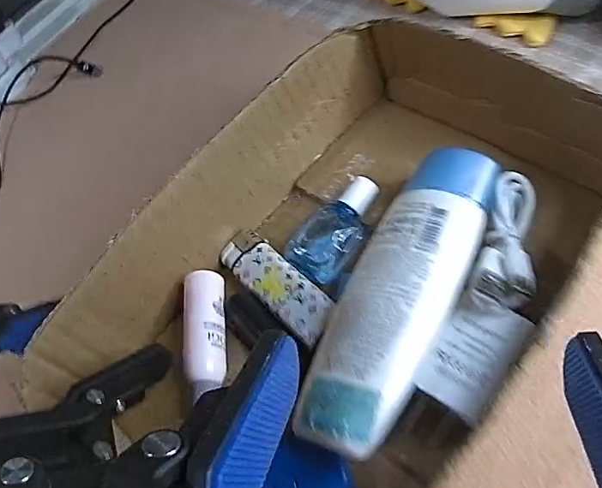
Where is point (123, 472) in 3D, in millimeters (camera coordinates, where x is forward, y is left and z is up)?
(76, 30, -36)

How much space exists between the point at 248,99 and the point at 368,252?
0.598 feet

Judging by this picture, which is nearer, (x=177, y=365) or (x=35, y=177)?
(x=177, y=365)

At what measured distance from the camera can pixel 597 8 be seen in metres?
0.31

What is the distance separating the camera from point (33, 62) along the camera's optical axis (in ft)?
1.66

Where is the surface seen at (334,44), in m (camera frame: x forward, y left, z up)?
(0.270, -0.015, 0.107)

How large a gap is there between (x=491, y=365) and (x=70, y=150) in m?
0.36

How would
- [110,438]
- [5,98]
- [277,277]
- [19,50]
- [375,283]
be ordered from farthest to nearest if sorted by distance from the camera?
[19,50]
[5,98]
[277,277]
[375,283]
[110,438]

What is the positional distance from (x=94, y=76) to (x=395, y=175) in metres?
0.32

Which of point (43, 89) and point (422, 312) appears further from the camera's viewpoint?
point (43, 89)

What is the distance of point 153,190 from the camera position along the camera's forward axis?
339 mm

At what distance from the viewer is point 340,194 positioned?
279 mm

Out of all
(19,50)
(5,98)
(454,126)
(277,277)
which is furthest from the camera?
(19,50)

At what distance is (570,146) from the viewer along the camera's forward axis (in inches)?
8.94

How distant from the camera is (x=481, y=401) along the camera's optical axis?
183 mm

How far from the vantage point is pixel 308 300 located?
0.24 metres

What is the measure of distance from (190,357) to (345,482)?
0.290ft

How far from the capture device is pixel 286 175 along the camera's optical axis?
28.9 centimetres

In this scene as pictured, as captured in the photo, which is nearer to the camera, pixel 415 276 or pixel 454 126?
pixel 415 276

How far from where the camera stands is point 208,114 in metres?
0.36

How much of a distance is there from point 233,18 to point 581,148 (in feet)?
1.03

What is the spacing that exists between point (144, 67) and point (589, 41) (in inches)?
13.95

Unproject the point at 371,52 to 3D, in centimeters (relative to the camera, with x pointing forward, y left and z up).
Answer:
(28.7, -3.8, 10.9)
